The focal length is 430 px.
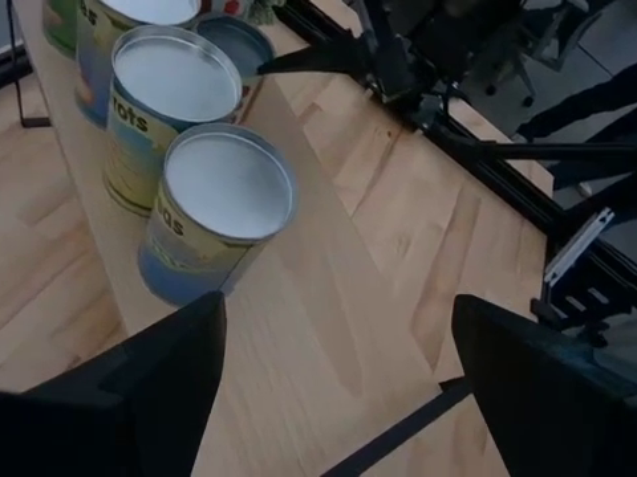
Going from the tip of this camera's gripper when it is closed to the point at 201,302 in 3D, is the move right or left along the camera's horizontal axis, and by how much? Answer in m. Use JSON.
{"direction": "left", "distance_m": 0.034}

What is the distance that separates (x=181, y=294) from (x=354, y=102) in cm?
53.5

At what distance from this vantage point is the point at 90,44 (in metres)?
0.247

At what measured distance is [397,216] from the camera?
62.3 cm

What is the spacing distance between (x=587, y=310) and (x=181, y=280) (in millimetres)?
854

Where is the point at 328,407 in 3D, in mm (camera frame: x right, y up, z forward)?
(6, -112, 283)

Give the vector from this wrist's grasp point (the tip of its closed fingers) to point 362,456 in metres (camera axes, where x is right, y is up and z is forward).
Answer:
(0.017, -0.101, 0.127)

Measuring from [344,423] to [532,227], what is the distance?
0.632m

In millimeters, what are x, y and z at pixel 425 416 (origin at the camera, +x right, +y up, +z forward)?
(66, -111, 267)

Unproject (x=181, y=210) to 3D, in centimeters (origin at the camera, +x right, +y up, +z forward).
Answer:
(-6.2, 1.3, 19.4)

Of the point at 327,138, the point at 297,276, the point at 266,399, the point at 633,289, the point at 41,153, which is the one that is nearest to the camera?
the point at 266,399

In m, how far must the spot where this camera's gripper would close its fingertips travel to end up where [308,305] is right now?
0.208

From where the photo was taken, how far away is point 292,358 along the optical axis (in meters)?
0.288

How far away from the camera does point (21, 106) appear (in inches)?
16.88

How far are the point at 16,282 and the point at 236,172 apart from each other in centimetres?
26.4

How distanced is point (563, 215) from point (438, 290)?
34.9 cm

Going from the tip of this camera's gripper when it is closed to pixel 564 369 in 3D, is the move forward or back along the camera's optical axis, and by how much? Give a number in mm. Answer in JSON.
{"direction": "back", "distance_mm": 40}

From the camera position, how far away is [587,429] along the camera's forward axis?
0.213 feet

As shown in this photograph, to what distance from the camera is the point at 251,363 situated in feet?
0.896

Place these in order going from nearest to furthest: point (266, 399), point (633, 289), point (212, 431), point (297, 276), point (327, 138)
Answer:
point (212, 431) < point (266, 399) < point (297, 276) < point (327, 138) < point (633, 289)

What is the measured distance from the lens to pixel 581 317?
850mm

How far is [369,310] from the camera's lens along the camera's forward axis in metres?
0.338

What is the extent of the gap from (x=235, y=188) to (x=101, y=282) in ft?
0.800

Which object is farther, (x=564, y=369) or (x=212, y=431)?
(x=212, y=431)

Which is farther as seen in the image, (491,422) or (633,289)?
(633,289)

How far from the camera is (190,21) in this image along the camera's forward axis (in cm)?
25.3
